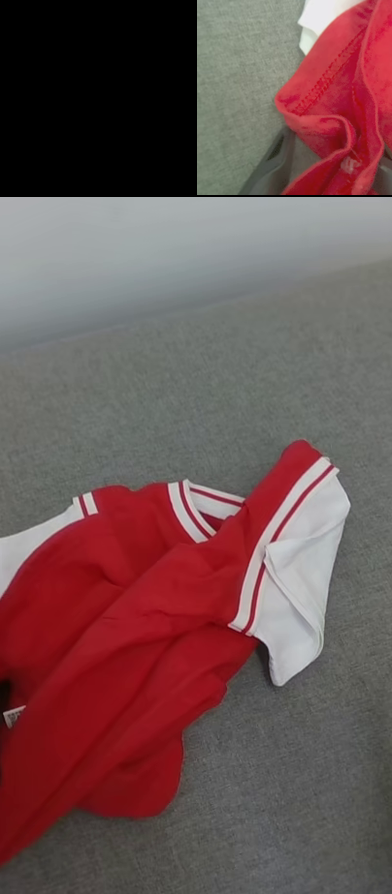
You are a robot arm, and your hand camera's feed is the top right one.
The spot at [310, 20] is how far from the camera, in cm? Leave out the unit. 11.2
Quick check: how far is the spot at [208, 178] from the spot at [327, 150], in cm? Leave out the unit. 5.3
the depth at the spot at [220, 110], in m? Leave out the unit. 0.094
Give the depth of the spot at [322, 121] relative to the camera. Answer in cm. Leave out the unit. 8.9
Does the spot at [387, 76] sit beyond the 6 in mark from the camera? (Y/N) N
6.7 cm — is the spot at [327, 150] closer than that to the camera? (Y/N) N
